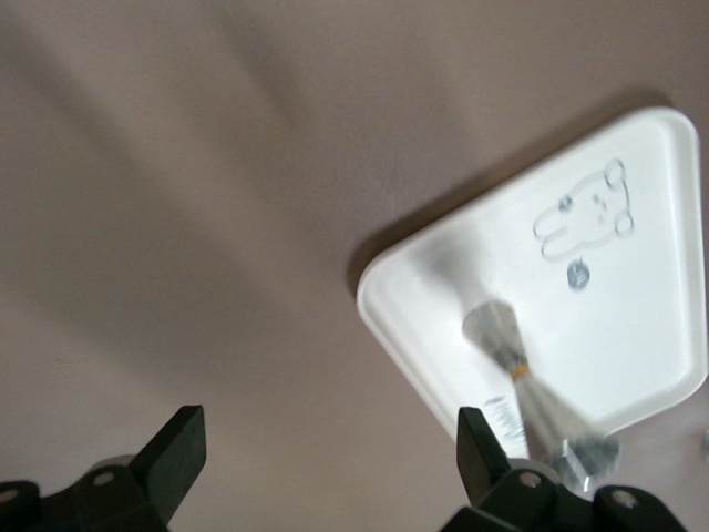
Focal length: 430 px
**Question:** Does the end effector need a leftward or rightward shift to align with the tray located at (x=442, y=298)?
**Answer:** Right

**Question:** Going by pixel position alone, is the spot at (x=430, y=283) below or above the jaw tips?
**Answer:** Above

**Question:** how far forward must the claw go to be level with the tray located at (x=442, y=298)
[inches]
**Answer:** 5.5 inches

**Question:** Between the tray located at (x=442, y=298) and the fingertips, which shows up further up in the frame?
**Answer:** The tray located at (x=442, y=298)

